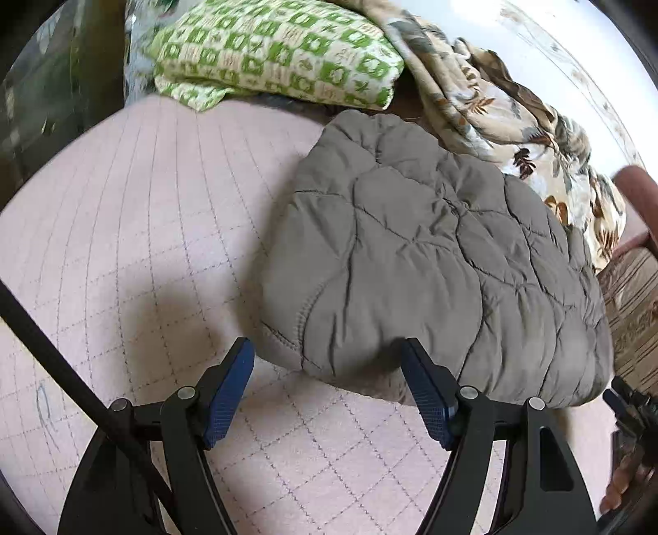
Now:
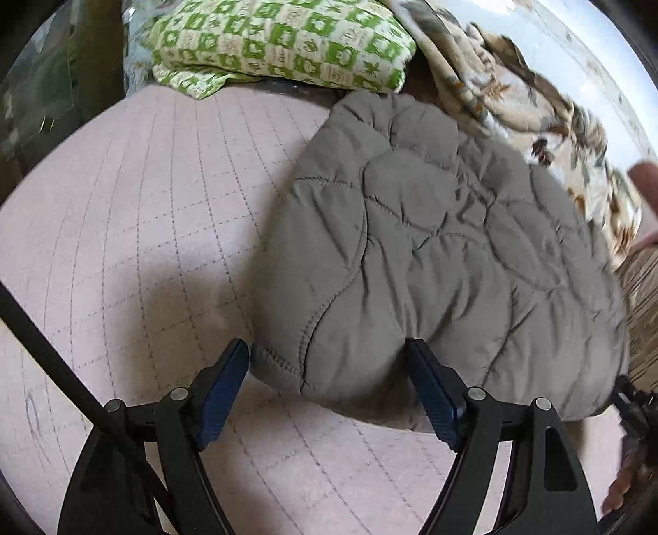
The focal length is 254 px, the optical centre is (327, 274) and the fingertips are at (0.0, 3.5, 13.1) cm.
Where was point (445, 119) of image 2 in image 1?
[427, 138]
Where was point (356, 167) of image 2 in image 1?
[347, 182]
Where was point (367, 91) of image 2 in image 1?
[357, 111]
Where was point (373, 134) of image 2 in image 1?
[361, 152]
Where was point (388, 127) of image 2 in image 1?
[374, 145]
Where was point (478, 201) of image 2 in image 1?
[451, 213]
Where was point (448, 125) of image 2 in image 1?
[429, 143]
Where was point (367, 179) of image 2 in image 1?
[356, 192]
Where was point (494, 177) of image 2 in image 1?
[469, 189]
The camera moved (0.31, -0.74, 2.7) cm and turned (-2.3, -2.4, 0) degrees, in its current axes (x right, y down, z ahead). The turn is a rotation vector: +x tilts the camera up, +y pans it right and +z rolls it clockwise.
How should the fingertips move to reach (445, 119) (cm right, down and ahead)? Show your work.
Same point in image 1: (427, 138)
Lens distortion: too large to triangulate
Estimated depth ≈ 18.8 cm
Right of the camera ≈ 11.1 cm
Down from the camera ≈ -14.6 cm
Offset = (right, down, depth) − fingertips = (11.1, -14.6, 18.8) − (0.0, 3.5, 13.1) = (11.1, -18.1, 5.7) cm
If I closed now, would that point be between the fingertips? no
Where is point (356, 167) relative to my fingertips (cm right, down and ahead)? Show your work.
Same point in image 1: (347, 182)
Lens distortion: small
Corrected for the turn = (347, 182) rotated by (2.3, 2.4, 0) degrees = (358, 170)
Disparity in y = 170 − 167 = 3 px, too small to triangulate
Estimated depth ≈ 14.2 cm
Right of the camera ≈ 1.7 cm
Down from the camera ≈ -6.4 cm
Offset = (right, down, depth) − fingertips = (1.7, -6.4, 14.2) − (0.0, 3.5, 13.1) = (1.7, -9.9, 1.1) cm
If I closed now, would that point be between the fingertips? no
